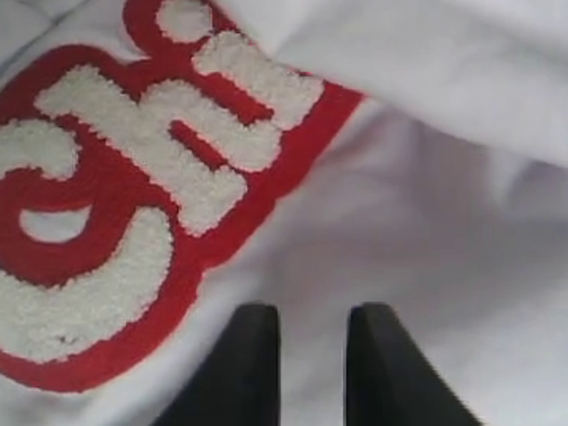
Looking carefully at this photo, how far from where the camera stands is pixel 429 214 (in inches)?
9.13

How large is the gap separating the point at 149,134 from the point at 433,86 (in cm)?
8.4

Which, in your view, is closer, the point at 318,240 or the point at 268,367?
the point at 268,367

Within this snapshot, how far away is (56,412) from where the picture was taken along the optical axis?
0.22 m

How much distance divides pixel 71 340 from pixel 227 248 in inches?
1.95

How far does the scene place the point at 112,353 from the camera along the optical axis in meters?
0.21

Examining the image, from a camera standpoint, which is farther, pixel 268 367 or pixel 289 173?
pixel 289 173

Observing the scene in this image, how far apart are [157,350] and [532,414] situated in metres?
0.10

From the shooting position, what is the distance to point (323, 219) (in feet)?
0.78

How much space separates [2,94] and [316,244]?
0.337 ft

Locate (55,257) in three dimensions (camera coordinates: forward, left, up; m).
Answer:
(0.215, 0.061, -0.012)

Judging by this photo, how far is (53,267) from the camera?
0.21 m

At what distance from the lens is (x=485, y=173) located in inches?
9.23

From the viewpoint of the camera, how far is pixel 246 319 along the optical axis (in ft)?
0.36

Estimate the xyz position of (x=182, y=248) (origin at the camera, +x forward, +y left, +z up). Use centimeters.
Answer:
(22.3, 2.8, -1.0)

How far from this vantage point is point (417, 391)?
0.09 meters
